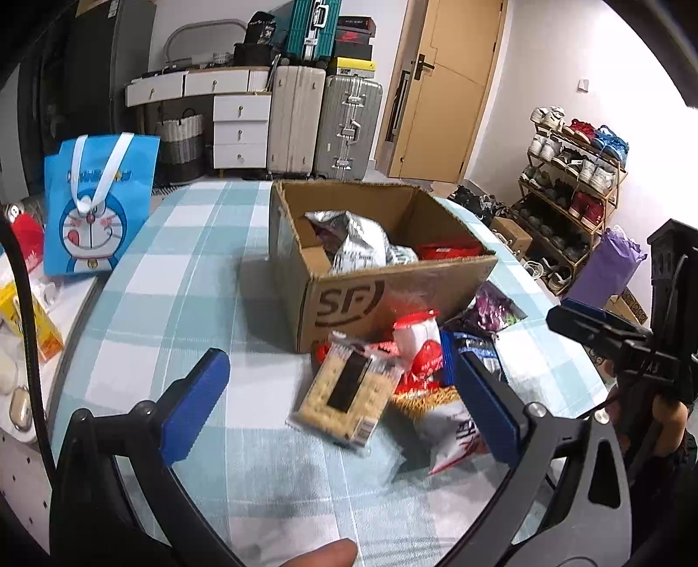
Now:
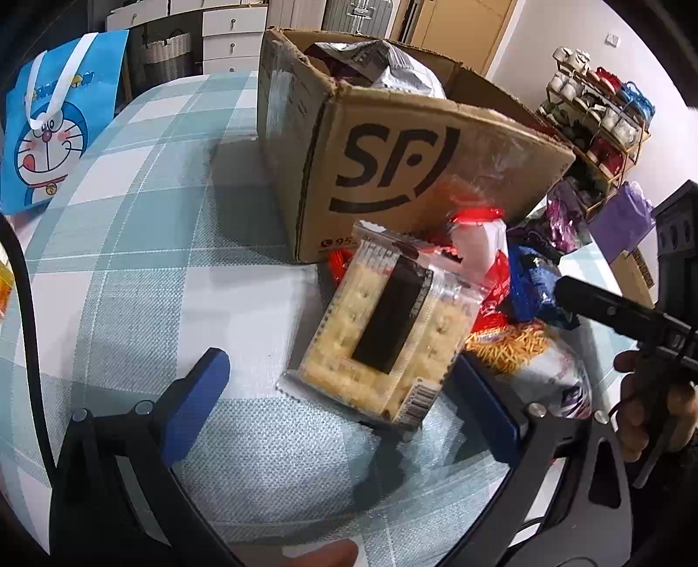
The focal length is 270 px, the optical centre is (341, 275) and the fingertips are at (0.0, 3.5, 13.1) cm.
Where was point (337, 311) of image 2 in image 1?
[319, 381]
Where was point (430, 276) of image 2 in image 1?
[369, 361]
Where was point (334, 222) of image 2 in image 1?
[319, 331]
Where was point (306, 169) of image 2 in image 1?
[301, 309]
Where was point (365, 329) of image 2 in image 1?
[333, 390]
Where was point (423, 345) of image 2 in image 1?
[365, 398]
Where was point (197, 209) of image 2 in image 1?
[232, 315]
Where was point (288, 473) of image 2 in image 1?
[290, 471]
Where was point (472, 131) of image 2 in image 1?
[393, 278]
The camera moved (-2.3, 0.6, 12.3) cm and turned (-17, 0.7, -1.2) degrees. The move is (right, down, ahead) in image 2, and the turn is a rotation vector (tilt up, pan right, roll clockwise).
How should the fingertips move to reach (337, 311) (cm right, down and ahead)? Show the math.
In image 1: (319, 381)
Lens distortion: too large to triangulate
Estimated depth ≈ 13.4 cm
Right of the camera = (x - centre x) · depth / focal length = (337 - 341) · 13.4 / 270 = -0.2 cm
Down from the camera = (y - centre y) · depth / focal length = (311 - 275) · 13.4 / 270 = 1.8 cm
From the fingertips = (right, down, depth) - fingertips = (-0.2, 1.8, 13.4) - (0.0, 3.5, 13.1) = (-0.2, -1.7, 0.3) cm
Between the fingers? maybe
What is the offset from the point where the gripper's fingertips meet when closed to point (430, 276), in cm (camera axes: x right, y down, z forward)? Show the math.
In image 1: (369, 361)
Lens distortion: small
Corrected for the turn = (369, 361) rotated by (17, -0.7, 1.2) degrees = (364, 279)
Shift in x = 364 - 430 = -66 px
Pixels from centre = 364 - 341 = 23 px
Depth = (focal length · move right - pixels from centre · move ahead) / shift = (270 · (-2.3) - 23 · 12.3) / (-66) = (-621 - 282.9) / (-66) = -903.9 / (-66) = 13.7 cm
Right of the camera ≈ 4.7 cm
Down from the camera ≈ 0.0 cm
From the fingertips = (right, down, depth) - fingertips = (4.7, 0.0, 13.7) - (0.0, 3.5, 13.1) = (4.7, -3.5, 0.6) cm
Between the fingers? no
